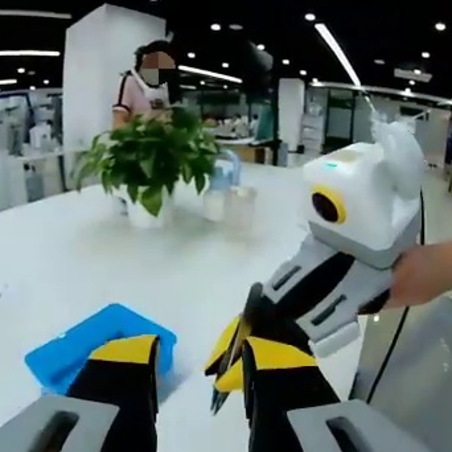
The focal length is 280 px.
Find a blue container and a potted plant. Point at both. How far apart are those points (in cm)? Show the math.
Blue container: at (54, 361), depth ≈ 28.5 cm
Potted plant: at (140, 159), depth ≈ 63.8 cm
Offset across the image ≈ 31.3 cm
Depth offset = 63.8 − 28.5 = 35.3 cm
Straight-line distance = √(offset across the image² + depth offset²) = √(31.3² + 35.3²) = 47.2 cm
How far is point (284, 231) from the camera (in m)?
0.774
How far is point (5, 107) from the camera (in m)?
4.128
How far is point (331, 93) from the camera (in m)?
5.339
